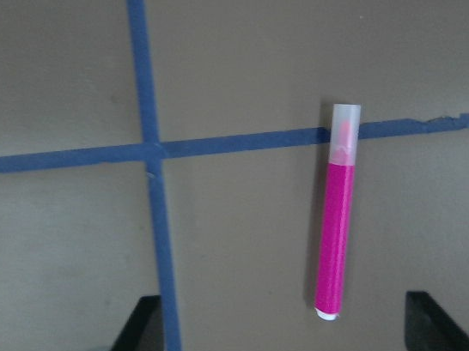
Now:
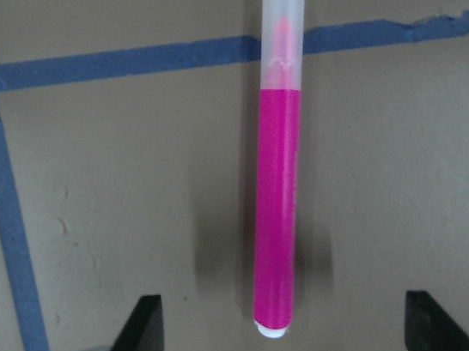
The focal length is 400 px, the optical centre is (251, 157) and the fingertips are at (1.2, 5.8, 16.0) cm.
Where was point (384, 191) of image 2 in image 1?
[403, 227]
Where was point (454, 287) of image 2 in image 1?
[447, 291]
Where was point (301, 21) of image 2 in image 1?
[358, 123]
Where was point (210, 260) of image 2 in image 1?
[288, 270]
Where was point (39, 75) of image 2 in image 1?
[189, 149]
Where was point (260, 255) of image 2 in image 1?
[323, 266]
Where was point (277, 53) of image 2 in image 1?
[342, 143]
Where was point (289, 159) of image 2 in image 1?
[346, 208]
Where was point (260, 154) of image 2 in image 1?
[327, 204]
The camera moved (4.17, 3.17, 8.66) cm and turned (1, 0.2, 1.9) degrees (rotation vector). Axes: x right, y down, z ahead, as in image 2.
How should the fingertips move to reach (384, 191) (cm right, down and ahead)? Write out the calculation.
In image 1: (403, 227)
Lens distortion: small
Without the rotation = (403, 227) rotated by (-1, -0.2, -1.9) degrees = (404, 229)
Shift in y = 229 - 191 = 38 px
Pixels from centre = 229 - 157 = 72 px
Depth = (focal length · move down - pixels from centre · move ahead) / shift = (400 · 3.17 - 72 · 8.66) / 38 = (1268 - 623.52) / 38 = 644.48 / 38 = 17.0 cm
Right of the camera = (x - centre x) · depth / focal length = (384 - 251) · 17.0 / 400 = 5.7 cm
Down from the camera = (y - centre y) · depth / focal length = (191 - 157) · 17.0 / 400 = 1.4 cm
Offset = (right, down, depth) - fingertips = (5.7, 1.4, 17.0) - (1.2, 5.8, 16.0) = (4.5, -4.4, 1.0) cm
Between the fingers? no
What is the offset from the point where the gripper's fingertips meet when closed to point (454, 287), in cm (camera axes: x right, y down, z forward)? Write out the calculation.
In image 1: (447, 291)
Lens distortion: small
Without the rotation = (447, 291) rotated by (-1, -0.2, -1.9) degrees = (451, 292)
Shift in y = 292 - 287 = 5 px, too small to triangulate
Depth ≈ 17.3 cm
Right of the camera = (x - centre x) · depth / focal length = (454 - 251) · 17.3 / 400 = 8.8 cm
Down from the camera = (y - centre y) · depth / focal length = (287 - 157) · 17.3 / 400 = 5.6 cm
Offset = (right, down, depth) - fingertips = (8.8, 5.6, 17.3) - (1.2, 5.8, 16.0) = (7.6, -0.2, 1.3) cm
Between the fingers? no
